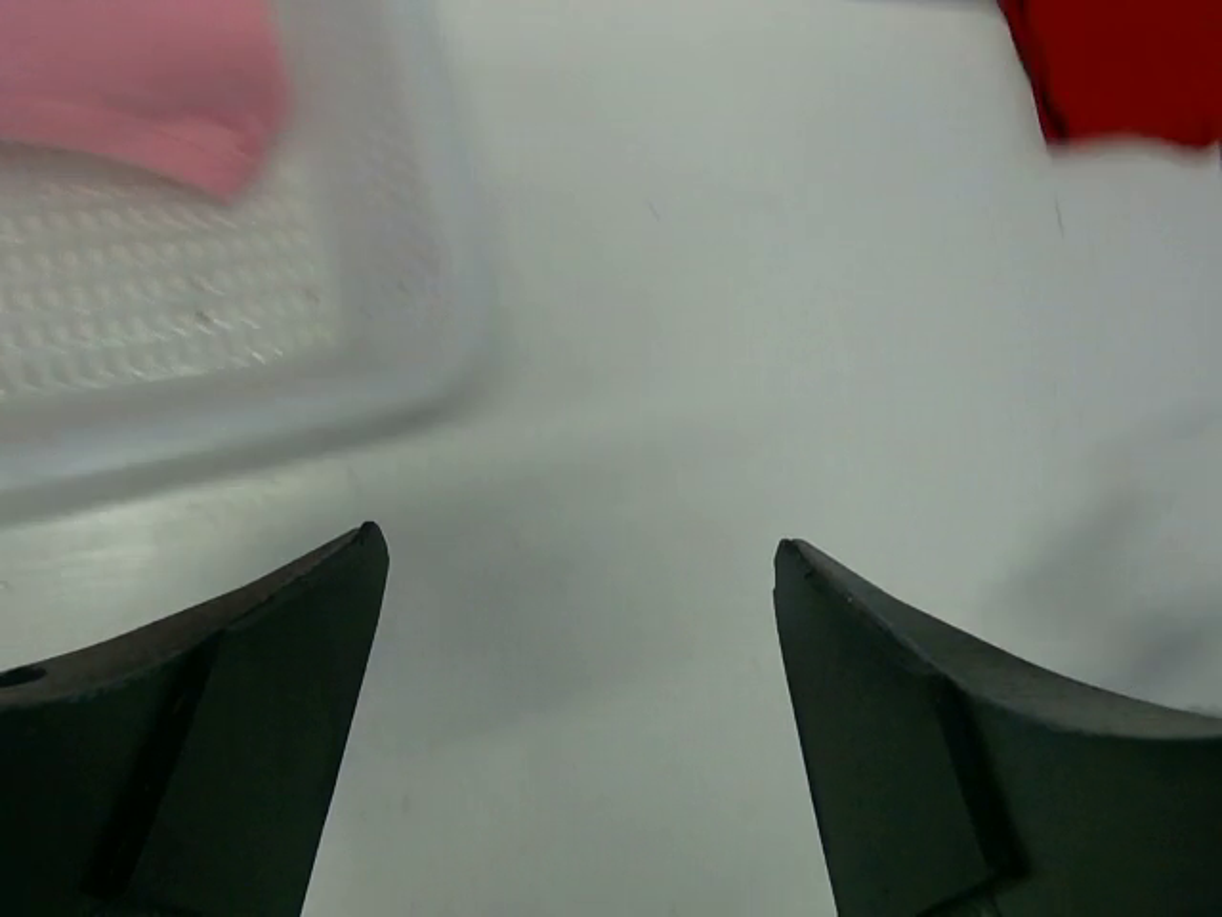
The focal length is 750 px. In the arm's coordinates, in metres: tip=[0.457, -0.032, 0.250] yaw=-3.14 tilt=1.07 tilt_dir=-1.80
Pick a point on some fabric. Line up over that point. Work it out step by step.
Fabric: at (172, 86)
Going straight down, the gripper lands at: (409, 559)
Error right in the picture ≈ -0.113 m
Error up in the picture ≈ 0.188 m
Picture right, in the arm's axes = (cos(yaw), sin(yaw)) = (cos(-3.14), sin(-3.14)) = (-1.000, -0.002)
Picture up, in the arm's axes = (-sin(yaw), cos(yaw)) = (0.002, -1.000)
Move = error right · picture right + error up · picture up = -0.113 · (-1.000, -0.002) + 0.188 · (0.002, -1.000) = (0.113, -0.188) m
New position = tip + move = (0.457, -0.032) + (0.113, -0.188) = (0.570, -0.220) m
Distance to move = √(0.113² + (-0.188)²) = 0.219 m
Lined up already (within 0.02 m)? 0.219 ≥ 0.02, so no
